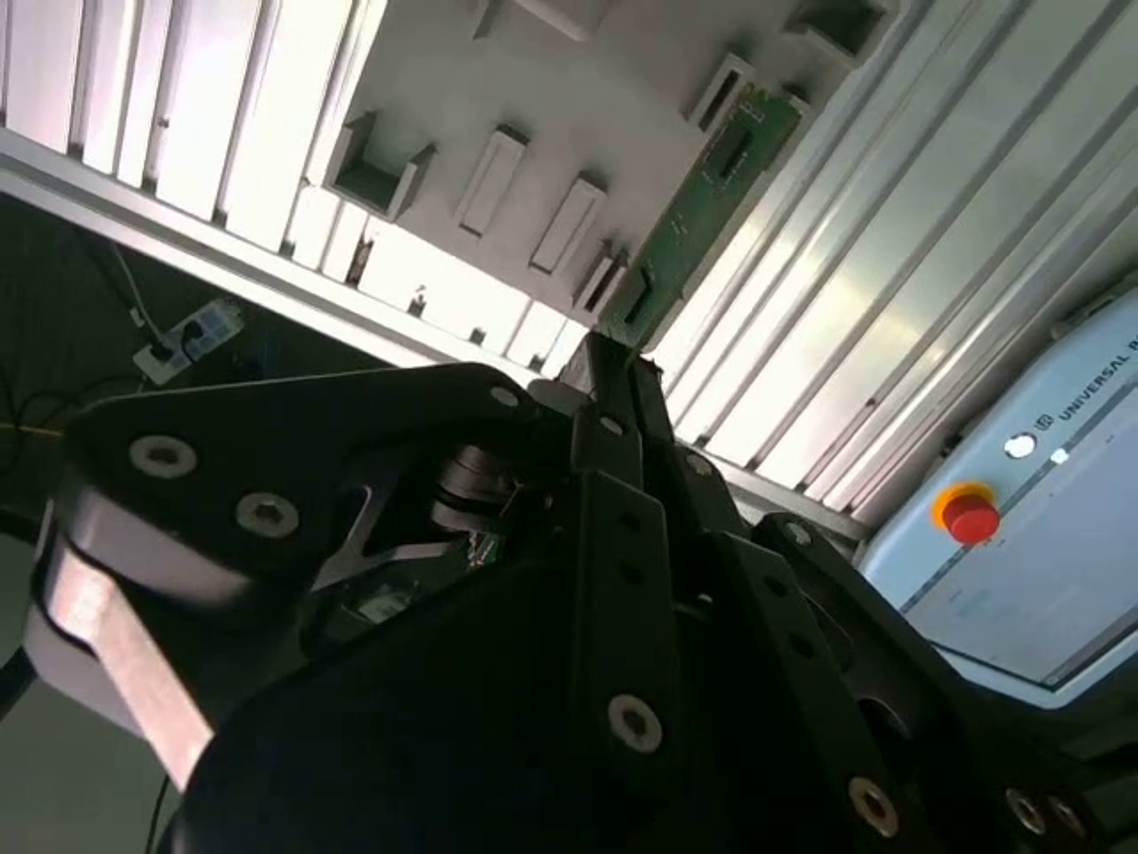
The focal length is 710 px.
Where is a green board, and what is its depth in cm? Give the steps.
Pixel: (740, 152)
Edge pixels: (616, 339), (776, 99)
Size in the image = sqrt((776 - 616)**2 + (339 - 99)**2) = 288 px
Actual size ~ 6.2 cm
Depth = focal length * actual size / size in the image = 710 * 6.2 / 288 = 15.3 cm
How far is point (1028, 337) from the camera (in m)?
0.412
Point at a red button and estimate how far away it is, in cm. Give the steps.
Pixel: (969, 516)
Edge pixels: (951, 499), (990, 538)
Size in the image = sqrt((990 - 951)**2 + (538 - 499)**2) = 55 px
Actual size ~ 3.2 cm
Depth = focal length * actual size / size in the image = 710 * 3.2 / 55 = 41.3 cm
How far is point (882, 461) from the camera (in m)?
0.463
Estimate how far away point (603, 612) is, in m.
0.074
